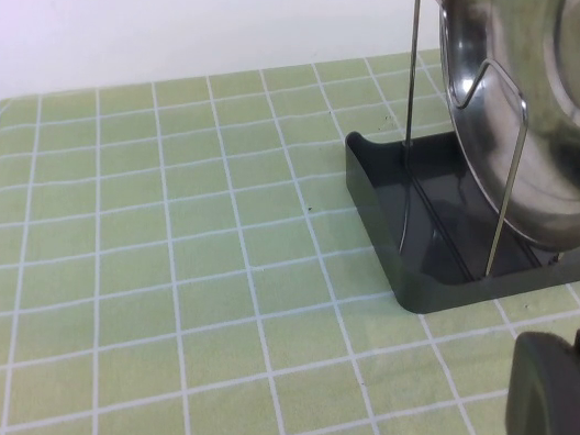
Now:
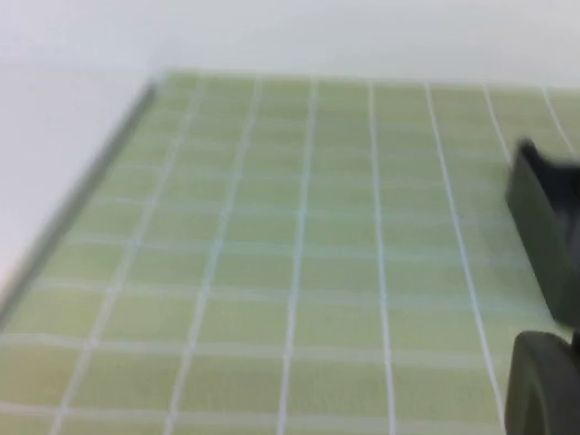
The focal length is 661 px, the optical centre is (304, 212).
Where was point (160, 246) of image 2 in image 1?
[42, 311]
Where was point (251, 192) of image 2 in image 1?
[116, 230]
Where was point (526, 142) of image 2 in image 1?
[351, 134]
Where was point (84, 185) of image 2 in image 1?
out of view
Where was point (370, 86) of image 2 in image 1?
[208, 81]
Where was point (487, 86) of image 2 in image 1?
[315, 61]
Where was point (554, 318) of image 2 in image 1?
[397, 297]
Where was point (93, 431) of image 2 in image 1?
out of view
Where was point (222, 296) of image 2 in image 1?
[113, 348]
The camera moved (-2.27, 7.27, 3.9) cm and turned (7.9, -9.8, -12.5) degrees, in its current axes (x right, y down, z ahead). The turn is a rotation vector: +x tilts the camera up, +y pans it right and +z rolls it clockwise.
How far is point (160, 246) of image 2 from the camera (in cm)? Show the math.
Match in image 1: (42, 311)
Lens distortion: small
With the camera's turn undone = (42, 311) rotated by (-7.9, 9.8, 12.5) degrees = (136, 352)
Shift in y = 352 − 246 = 106 px
Pixels from centre = 352 − 212 = 140 px
Depth = (focal length × move down − pixels from centre × move ahead) ÷ shift = (661 × 7.27 − 140 × 3.9) ÷ 106 = (4805.47 − 546) ÷ 106 = 4259.47 ÷ 106 = 40.2 cm
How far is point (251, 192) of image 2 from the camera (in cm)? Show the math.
Match in image 1: (116, 230)
Lens distortion: small
With the camera's turn undone = (116, 230) rotated by (-7.9, 9.8, 12.5) degrees = (223, 291)
Shift in y = 291 − 192 = 99 px
Pixels from centre = 291 − 212 = 79 px
Depth = (focal length × move down − pixels from centre × move ahead) ÷ shift = (661 × 7.27 − 79 × 3.9) ÷ 99 = (4805.47 − 308.1) ÷ 99 = 4497.37 ÷ 99 = 45.4 cm
